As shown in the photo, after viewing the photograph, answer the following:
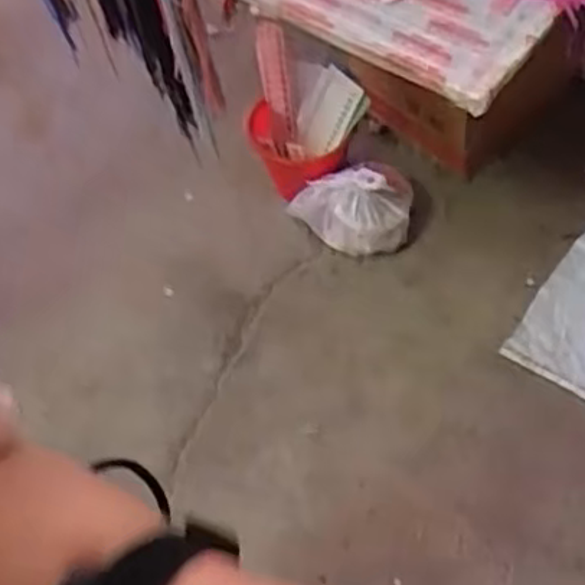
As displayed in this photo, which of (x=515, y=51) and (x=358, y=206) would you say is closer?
(x=515, y=51)

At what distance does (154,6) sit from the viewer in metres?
1.301

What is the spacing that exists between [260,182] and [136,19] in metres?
0.454

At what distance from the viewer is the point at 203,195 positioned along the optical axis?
1.806 m

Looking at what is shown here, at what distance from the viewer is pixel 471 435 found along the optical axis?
1.365 metres

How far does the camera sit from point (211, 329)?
1.583 meters

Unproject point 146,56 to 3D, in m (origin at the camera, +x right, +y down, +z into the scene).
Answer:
(-0.211, -0.344, 1.361)

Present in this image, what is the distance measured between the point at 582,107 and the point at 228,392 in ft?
2.853

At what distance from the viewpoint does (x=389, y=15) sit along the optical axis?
107.6 centimetres

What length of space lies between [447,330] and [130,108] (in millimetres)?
821

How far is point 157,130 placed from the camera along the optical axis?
71.16 inches

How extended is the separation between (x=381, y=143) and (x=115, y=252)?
58.3 cm

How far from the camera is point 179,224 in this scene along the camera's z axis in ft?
6.108

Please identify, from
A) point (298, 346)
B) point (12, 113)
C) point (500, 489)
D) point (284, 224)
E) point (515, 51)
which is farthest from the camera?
point (12, 113)

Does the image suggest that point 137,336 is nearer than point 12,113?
Yes

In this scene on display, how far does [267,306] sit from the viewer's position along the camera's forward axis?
1.574 metres

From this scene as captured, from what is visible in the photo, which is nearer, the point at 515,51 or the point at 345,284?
the point at 515,51

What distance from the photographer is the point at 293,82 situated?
174.9 centimetres

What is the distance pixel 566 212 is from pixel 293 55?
24.31 inches

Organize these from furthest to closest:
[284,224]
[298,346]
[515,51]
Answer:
[284,224] → [298,346] → [515,51]

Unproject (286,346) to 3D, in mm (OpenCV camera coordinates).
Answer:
(-10, 99, 1533)

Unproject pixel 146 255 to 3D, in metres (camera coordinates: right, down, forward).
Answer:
(-0.277, -0.064, 1.703)

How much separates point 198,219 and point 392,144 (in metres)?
0.435
